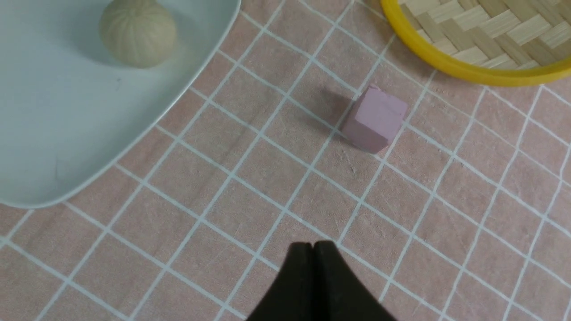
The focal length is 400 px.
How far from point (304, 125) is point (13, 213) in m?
0.213

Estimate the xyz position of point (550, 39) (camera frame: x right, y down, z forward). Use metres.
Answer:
(0.220, -0.111, 0.348)

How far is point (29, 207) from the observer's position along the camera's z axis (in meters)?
0.251

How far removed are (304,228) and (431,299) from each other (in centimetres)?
11.1

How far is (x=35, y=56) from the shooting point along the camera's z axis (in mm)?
294

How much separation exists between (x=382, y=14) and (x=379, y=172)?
0.148m

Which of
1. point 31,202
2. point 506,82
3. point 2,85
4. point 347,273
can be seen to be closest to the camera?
point 347,273

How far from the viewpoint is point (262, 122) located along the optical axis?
1.051 feet

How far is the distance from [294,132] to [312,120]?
0.018 meters

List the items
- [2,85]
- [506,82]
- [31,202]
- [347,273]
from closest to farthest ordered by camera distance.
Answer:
[347,273]
[31,202]
[2,85]
[506,82]

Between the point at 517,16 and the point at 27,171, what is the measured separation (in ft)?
1.355

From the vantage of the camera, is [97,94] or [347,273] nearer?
[347,273]

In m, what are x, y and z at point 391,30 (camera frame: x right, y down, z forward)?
(0.088, -0.124, 0.365)

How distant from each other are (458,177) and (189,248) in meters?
0.224

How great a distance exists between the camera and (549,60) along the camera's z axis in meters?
0.341

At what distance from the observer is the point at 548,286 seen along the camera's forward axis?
0.331 meters

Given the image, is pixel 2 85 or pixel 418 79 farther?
pixel 418 79

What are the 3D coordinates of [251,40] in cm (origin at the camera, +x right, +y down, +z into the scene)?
(-3.5, -10.6, 33.7)

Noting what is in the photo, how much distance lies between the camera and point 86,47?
0.303 m

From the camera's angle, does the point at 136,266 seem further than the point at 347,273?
Yes

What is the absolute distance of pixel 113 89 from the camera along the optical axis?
0.299 meters

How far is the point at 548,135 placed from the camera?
36.9cm

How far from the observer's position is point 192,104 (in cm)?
31.4
